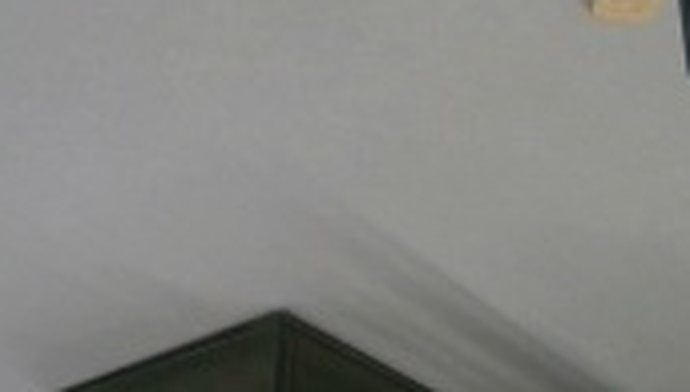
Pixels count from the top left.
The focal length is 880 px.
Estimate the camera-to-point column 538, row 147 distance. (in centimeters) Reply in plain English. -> 21.7 centimeters.
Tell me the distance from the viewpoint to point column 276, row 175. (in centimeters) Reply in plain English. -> 23.1 centimeters or so.
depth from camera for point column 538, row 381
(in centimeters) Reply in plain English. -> Close to 33.9 centimeters.
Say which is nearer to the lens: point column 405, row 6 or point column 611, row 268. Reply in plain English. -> I'd say point column 405, row 6.
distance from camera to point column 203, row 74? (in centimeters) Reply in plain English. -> About 19.8 centimeters.
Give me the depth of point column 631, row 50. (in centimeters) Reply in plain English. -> Maybe 18.8 centimeters.
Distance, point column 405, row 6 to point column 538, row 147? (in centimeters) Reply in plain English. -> ~5.9 centimeters
